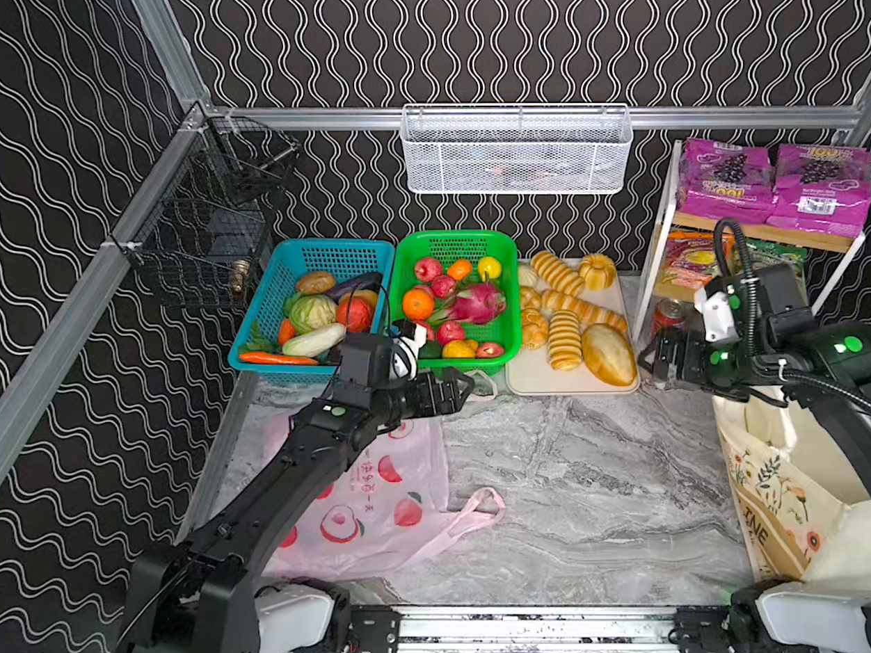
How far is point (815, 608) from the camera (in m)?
0.562
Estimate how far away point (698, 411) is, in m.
1.005
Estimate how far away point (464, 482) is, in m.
0.914
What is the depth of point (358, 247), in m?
1.156
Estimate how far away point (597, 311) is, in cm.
112.0
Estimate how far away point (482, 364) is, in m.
1.006
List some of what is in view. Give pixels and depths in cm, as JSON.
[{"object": "white radish", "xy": [327, 337], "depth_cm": 102.7}, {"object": "striped long bread back", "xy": [556, 272], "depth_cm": 117.6}, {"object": "yellow pumpkin shaped bread", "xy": [598, 271], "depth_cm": 117.7}, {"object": "green cabbage", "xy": [305, 314], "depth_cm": 104.4}, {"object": "brown potato", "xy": [314, 281], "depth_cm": 115.8}, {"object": "red apple", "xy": [428, 270], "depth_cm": 117.4}]
